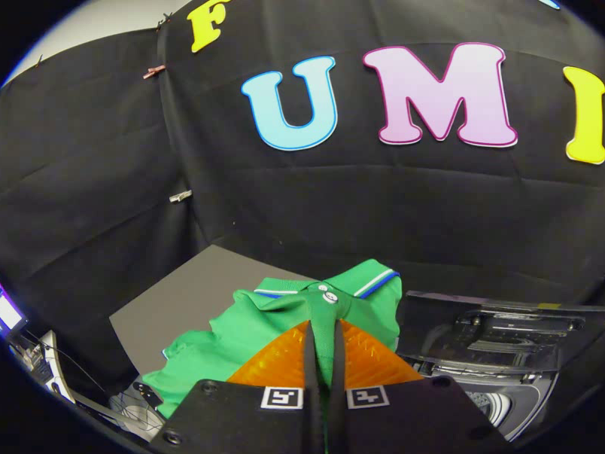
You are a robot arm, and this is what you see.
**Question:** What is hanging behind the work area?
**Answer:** Black fabric hangs behind it, decorated with large colourful letters.

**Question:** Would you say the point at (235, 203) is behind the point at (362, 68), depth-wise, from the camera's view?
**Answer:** Yep.

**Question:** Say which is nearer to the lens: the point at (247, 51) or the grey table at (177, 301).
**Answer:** grey table at (177, 301)

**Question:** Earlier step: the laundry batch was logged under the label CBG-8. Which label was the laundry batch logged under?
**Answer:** The laundry batch was logged under the label CBG-8.

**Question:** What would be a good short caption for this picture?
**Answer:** Gripper holding a green collared shirt

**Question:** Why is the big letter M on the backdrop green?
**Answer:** The letter M isn't green; it is pink or light purple.

